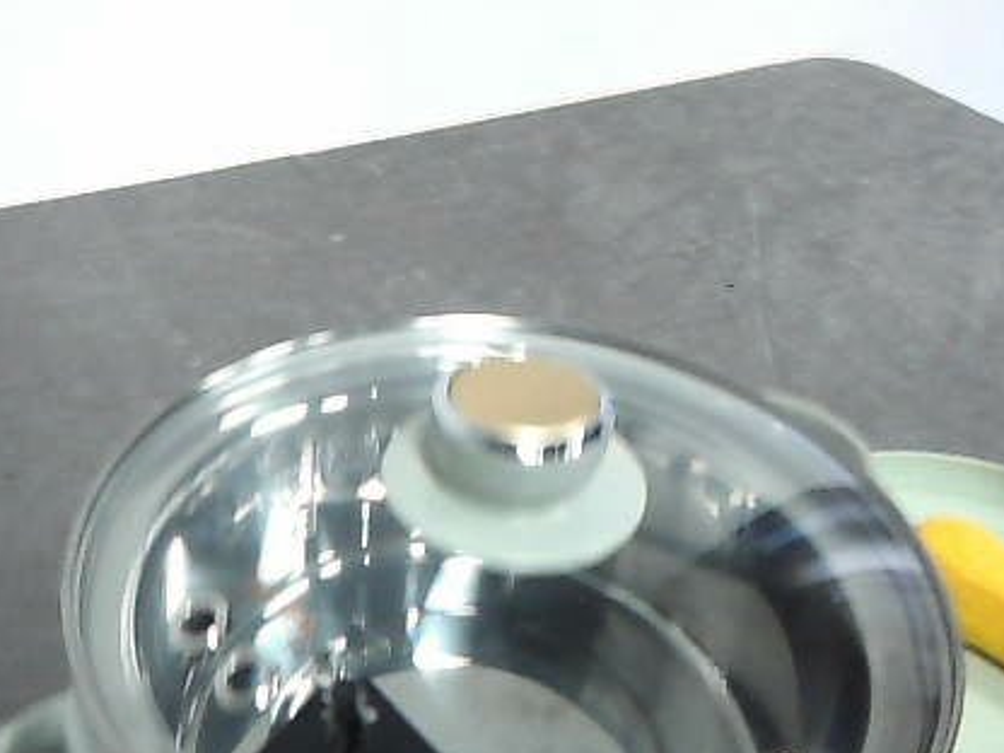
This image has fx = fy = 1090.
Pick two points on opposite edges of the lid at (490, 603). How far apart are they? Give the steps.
Physical size ≈ 24.0 cm
Endpoints: (80, 536), (956, 679)
Apparent size = √((956 − 80)² + (679 − 536)²) = 888 px
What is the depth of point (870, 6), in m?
1.02
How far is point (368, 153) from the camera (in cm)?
84.6
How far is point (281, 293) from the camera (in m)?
0.68
